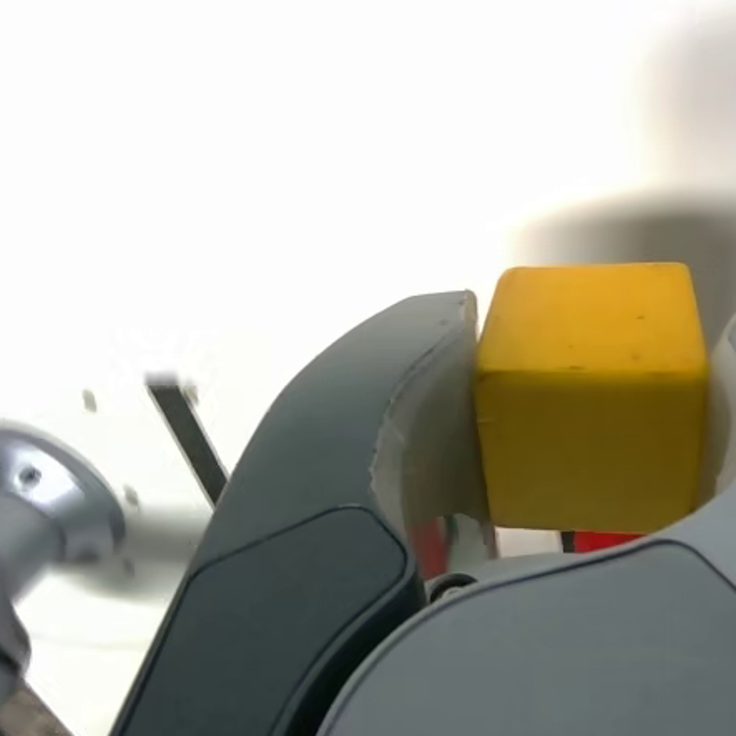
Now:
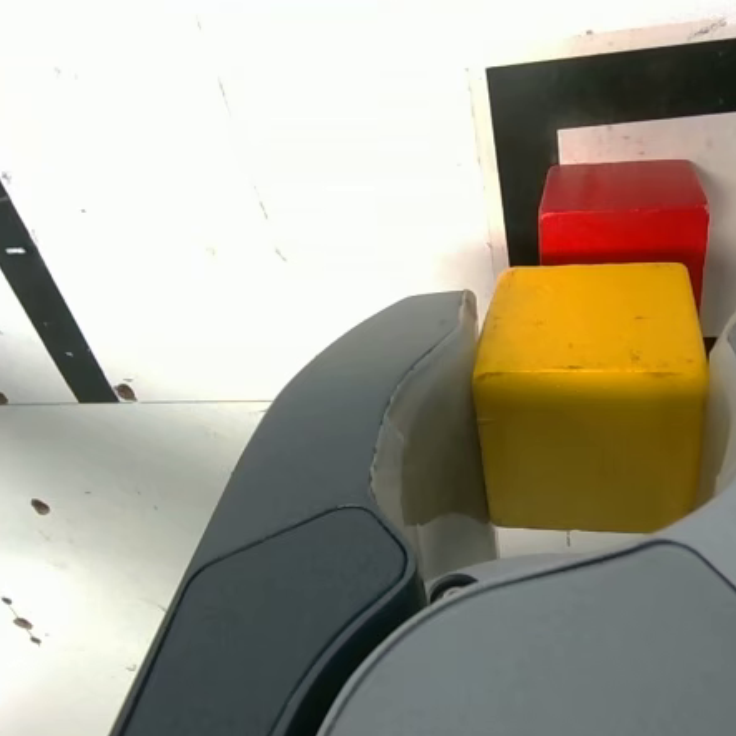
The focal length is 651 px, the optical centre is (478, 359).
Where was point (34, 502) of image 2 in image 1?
hidden
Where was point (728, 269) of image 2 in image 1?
hidden
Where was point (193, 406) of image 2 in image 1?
hidden
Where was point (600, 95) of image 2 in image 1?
hidden
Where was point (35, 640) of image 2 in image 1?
hidden
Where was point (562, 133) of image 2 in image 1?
hidden
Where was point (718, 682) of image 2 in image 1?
on the gripper
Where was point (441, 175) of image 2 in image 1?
hidden
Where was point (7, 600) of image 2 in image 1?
hidden
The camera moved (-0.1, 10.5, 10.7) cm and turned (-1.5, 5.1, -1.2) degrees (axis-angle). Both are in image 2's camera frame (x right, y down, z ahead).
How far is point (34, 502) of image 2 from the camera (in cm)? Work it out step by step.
Match in image 1: hidden, so can't triangulate
Estimated depth ≈ 31.5 cm
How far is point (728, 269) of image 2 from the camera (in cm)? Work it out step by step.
Match in image 1: hidden, so can't triangulate
Estimated depth ≈ 19.9 cm
